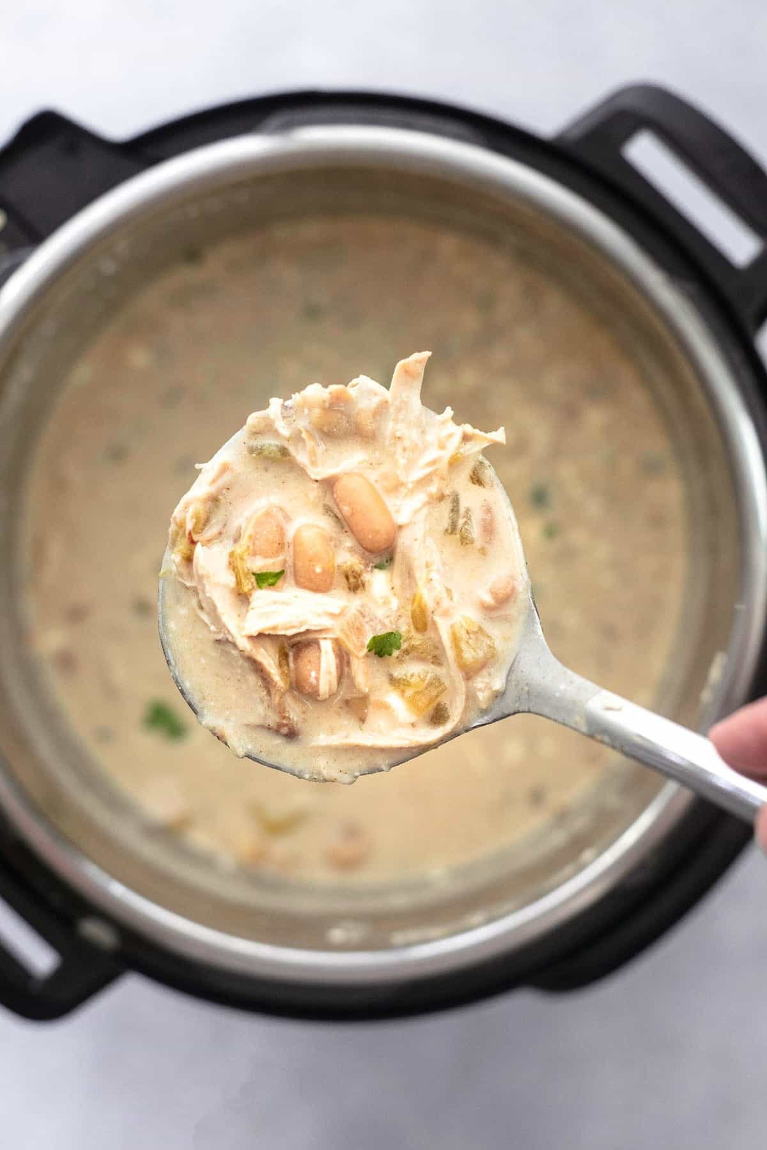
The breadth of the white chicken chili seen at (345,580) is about 9 cm.
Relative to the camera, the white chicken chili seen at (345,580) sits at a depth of 41 cm.
